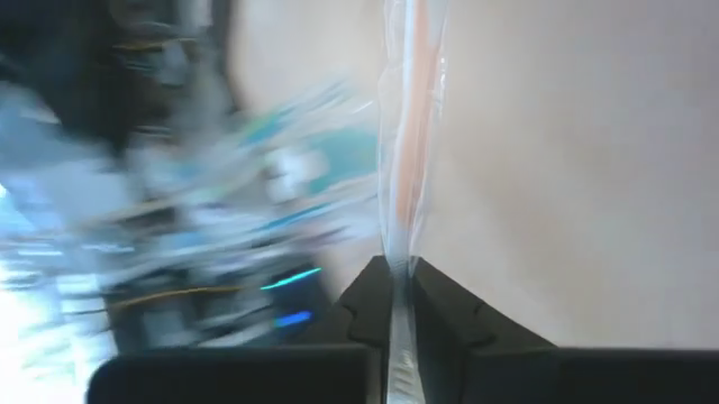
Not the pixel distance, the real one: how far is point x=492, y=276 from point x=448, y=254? About 4.1 cm.
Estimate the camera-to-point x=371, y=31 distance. About 30.8 cm.
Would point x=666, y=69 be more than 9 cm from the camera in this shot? Yes.
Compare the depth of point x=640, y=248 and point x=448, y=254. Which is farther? Point x=448, y=254.
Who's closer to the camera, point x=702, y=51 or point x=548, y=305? Point x=702, y=51.
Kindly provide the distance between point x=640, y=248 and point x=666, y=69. About 8.5 cm.
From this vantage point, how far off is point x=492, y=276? About 26.2 cm.
